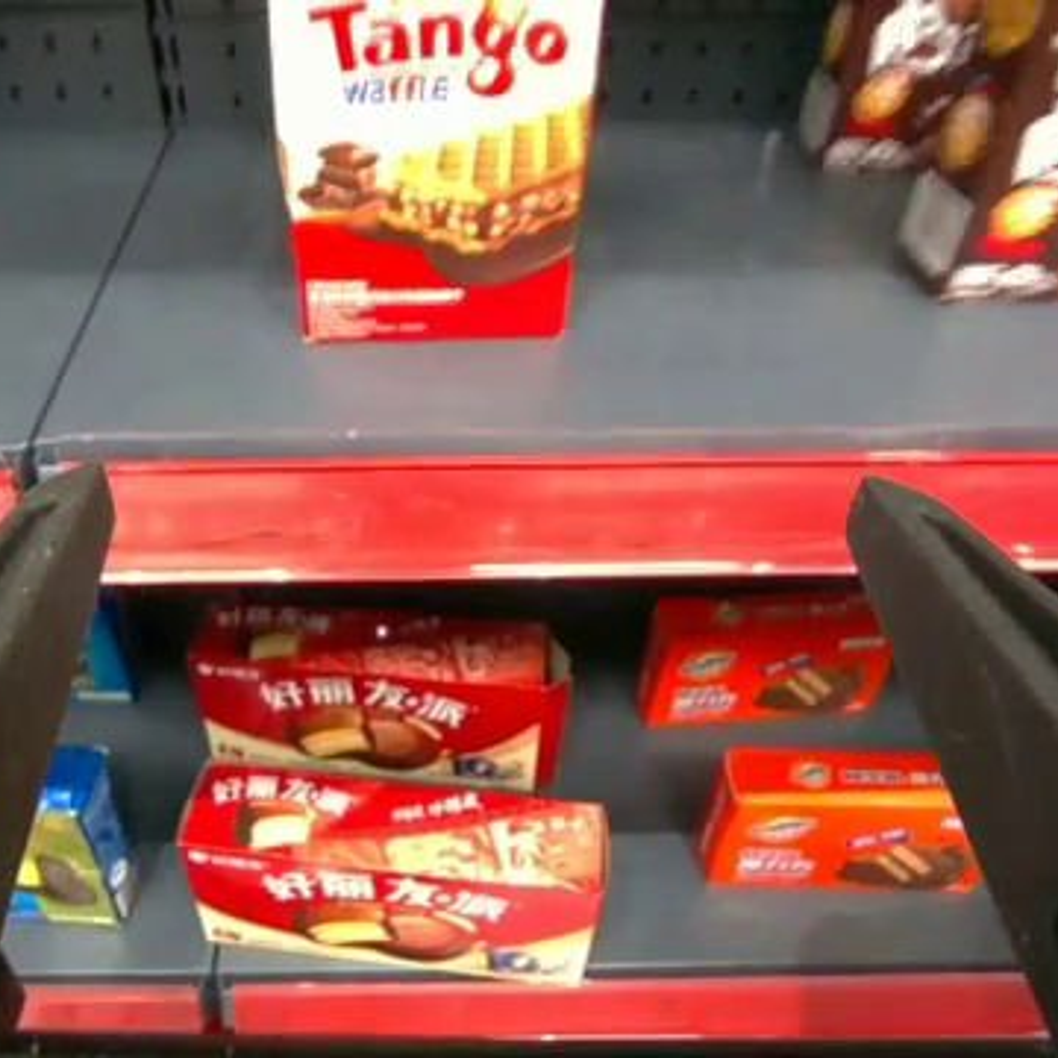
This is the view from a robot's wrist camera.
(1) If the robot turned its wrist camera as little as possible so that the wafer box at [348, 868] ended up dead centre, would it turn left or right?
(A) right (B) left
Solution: B
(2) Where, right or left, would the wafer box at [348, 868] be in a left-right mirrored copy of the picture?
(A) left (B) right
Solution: B
